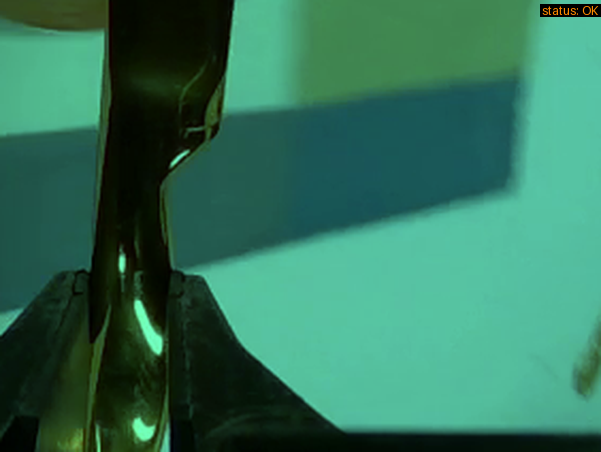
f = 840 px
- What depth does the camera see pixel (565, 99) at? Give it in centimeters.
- approximately 46.0 cm
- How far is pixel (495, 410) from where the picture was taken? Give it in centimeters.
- approximately 51.8 cm
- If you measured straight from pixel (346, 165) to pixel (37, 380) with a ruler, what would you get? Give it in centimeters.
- approximately 28.1 cm
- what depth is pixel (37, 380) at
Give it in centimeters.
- approximately 9.1 cm
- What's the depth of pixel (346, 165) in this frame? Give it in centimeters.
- approximately 36.4 cm
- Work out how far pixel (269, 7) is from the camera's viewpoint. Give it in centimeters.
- approximately 30.9 cm
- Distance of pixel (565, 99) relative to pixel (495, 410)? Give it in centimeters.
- approximately 18.5 cm
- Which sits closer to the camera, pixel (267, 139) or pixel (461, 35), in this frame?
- pixel (267, 139)
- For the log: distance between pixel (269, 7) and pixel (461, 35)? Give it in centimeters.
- approximately 11.2 cm
